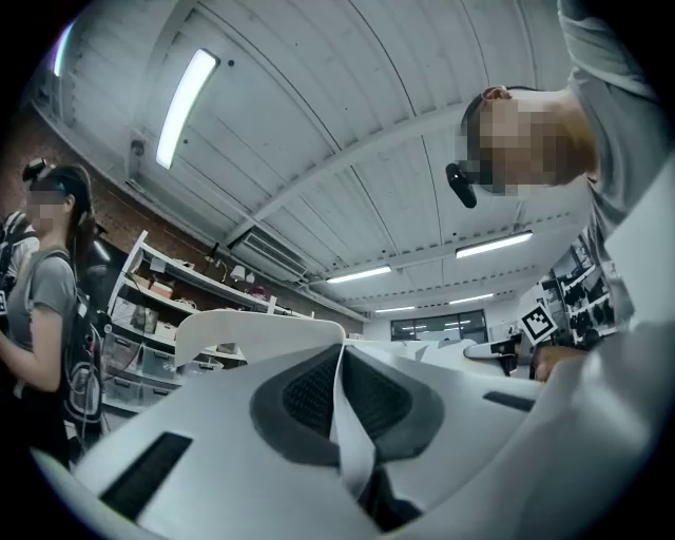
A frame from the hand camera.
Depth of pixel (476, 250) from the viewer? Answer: Measured from the camera, pixel (476, 250) is 1.73 m away.
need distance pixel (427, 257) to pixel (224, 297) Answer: A straight line from pixel (427, 257) to pixel (224, 297) would be 3.31 m long.
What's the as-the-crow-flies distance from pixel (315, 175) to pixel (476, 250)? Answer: The straight-line distance between pixel (315, 175) and pixel (476, 250) is 2.16 m.
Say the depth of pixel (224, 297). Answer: The distance from the camera to pixel (224, 297) is 2.21 m.
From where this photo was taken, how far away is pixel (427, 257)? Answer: Pixel (427, 257) is at a depth of 2.35 m.
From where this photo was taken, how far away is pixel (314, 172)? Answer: The camera is separated from pixel (314, 172) by 1.33 m.
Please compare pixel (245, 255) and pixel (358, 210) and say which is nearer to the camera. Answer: Between pixel (245, 255) and pixel (358, 210), the one that comes first in depth is pixel (358, 210).
